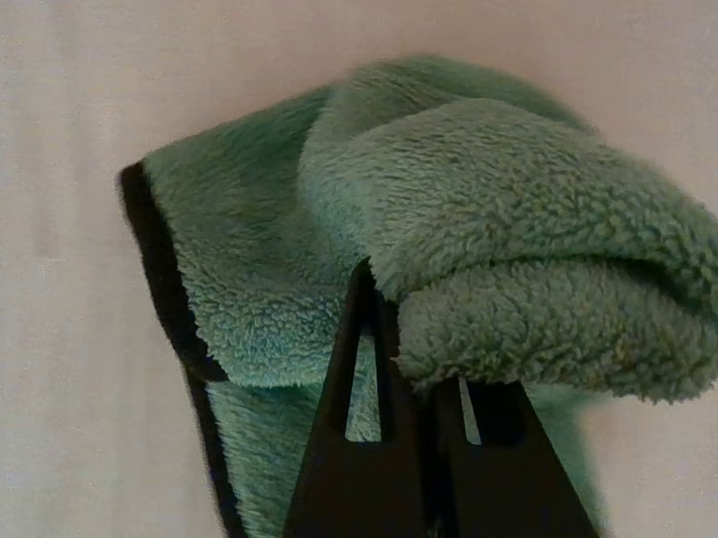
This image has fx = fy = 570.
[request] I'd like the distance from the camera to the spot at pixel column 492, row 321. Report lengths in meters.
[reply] 0.099 m
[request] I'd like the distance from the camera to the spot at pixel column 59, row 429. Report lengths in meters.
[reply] 0.160 m
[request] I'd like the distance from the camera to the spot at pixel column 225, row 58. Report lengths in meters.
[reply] 0.173 m
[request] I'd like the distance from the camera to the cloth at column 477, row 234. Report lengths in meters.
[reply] 0.107 m
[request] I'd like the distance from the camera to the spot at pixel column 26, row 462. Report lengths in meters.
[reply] 0.159 m
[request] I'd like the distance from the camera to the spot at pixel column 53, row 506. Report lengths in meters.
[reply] 0.159 m
